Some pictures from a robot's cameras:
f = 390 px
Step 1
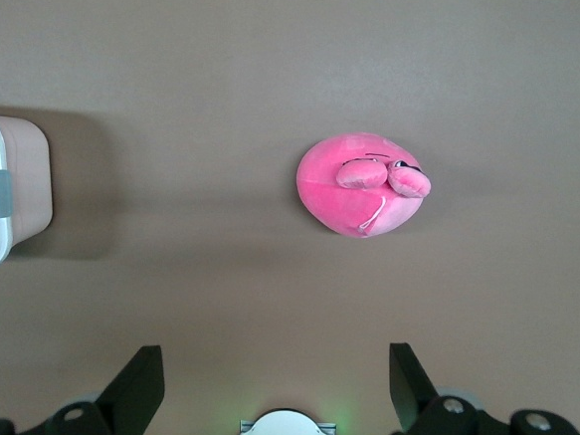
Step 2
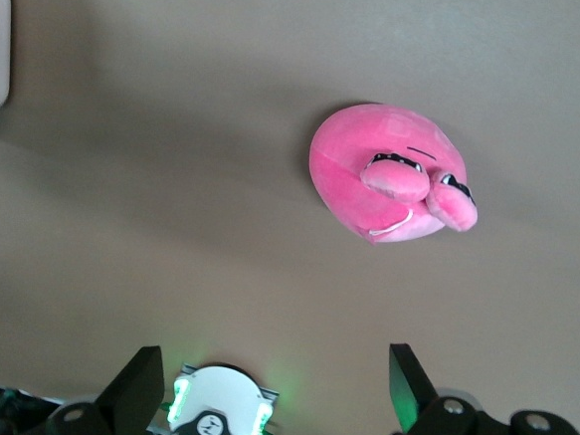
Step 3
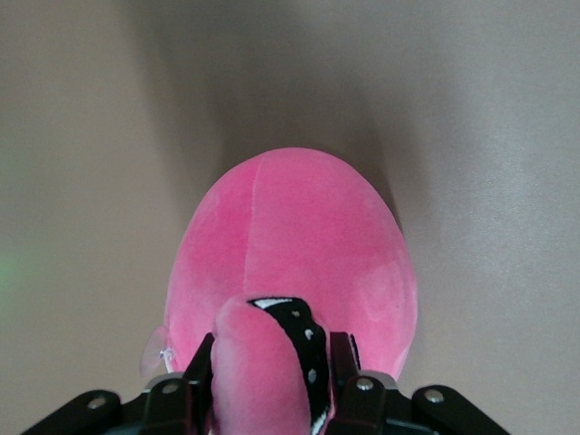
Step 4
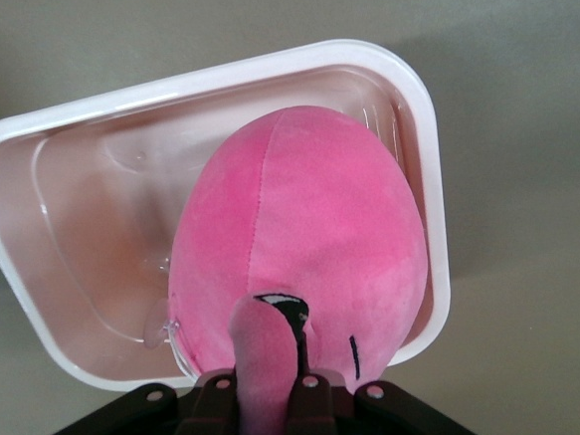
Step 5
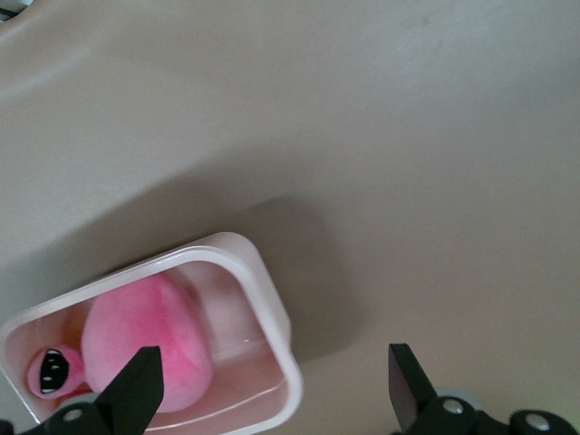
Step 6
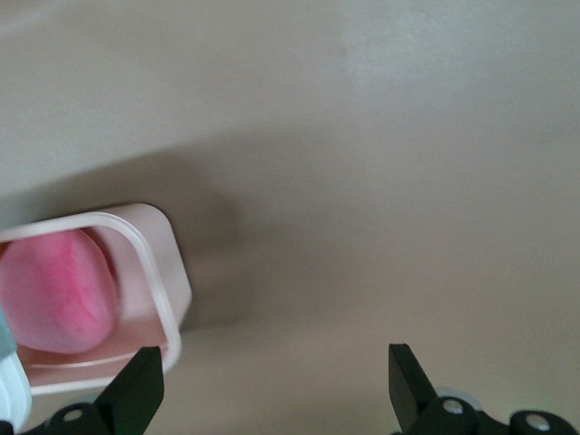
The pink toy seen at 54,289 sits 19.7 inches from the camera.
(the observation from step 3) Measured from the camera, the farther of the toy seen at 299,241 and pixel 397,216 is pixel 397,216.
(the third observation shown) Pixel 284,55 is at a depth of 11.2 inches.
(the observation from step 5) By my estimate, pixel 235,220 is 21.0 inches from the camera.
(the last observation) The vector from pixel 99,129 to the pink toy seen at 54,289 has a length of 9.2 inches.
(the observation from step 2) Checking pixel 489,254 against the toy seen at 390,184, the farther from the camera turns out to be pixel 489,254.
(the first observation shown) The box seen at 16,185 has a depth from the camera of 22.4 inches.
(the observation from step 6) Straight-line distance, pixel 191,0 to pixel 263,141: 8.1 inches.
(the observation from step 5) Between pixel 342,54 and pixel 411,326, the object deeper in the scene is pixel 411,326.
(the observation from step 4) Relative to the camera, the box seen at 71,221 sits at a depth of 13.9 inches.
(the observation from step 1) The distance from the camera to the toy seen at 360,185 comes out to 17.9 inches.
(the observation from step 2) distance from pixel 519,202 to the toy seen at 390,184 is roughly 11.5 inches
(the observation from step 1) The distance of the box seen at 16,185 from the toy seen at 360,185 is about 19.6 inches.
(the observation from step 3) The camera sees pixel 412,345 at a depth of 11.6 inches.
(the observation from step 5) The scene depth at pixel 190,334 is 18.4 inches.
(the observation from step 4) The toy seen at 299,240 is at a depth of 6.8 inches.
